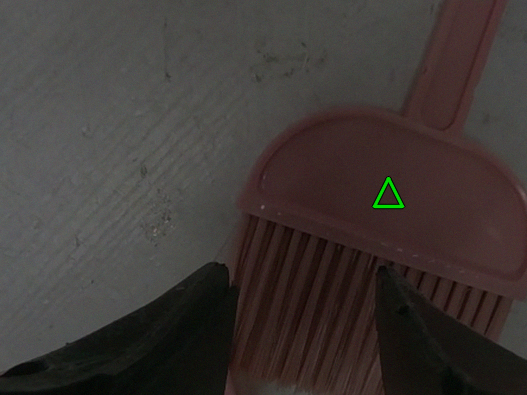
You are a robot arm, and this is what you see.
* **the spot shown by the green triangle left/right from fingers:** Right 3.2 cm.
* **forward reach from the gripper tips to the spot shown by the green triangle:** 5.3 cm.
